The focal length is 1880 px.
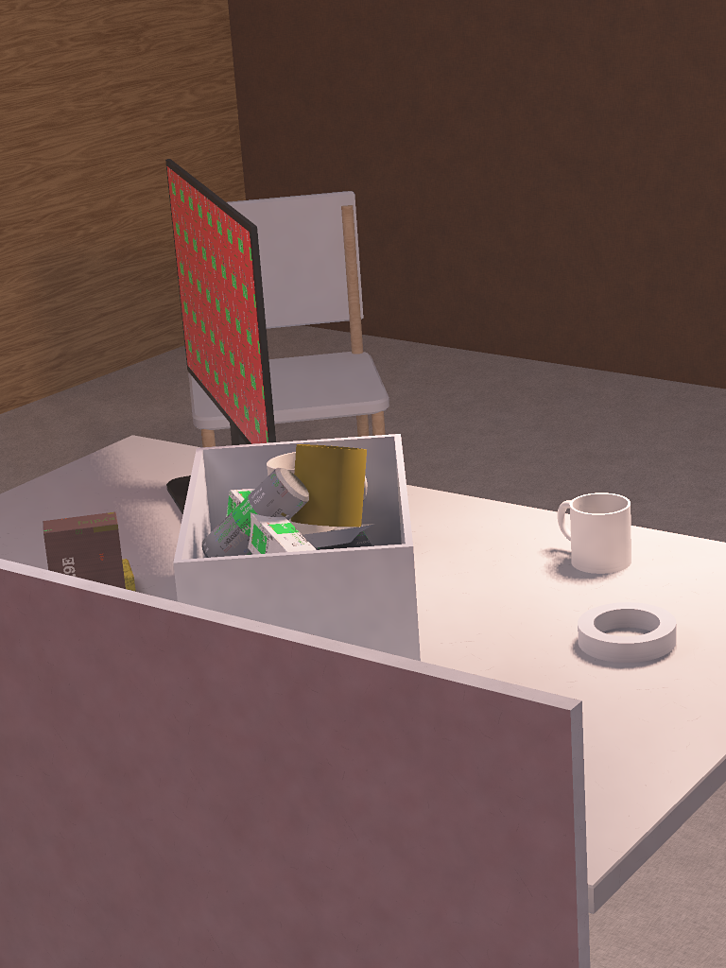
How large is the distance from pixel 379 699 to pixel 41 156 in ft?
14.274

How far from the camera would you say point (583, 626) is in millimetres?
2150

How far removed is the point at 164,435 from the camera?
5.500 m

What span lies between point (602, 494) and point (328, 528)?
1.177ft

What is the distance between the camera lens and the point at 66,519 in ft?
7.221

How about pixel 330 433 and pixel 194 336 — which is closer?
pixel 194 336

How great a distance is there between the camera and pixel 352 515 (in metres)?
2.192

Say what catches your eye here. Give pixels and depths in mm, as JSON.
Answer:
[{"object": "mug", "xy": [598, 532], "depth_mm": 2329}, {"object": "can", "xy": [262, 502], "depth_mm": 2148}]

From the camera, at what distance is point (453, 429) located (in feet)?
17.621

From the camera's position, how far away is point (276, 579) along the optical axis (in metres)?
2.037

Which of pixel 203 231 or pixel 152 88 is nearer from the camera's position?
pixel 203 231

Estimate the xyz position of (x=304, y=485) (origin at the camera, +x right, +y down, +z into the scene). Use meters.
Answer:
(-0.068, 0.002, 2.188)

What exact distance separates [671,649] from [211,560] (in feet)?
1.755

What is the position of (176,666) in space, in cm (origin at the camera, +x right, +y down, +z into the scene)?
(-18.4, 18.0, 184.9)

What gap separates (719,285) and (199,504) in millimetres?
3449

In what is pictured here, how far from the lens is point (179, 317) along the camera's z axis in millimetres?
6357

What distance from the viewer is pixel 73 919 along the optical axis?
6.839 ft
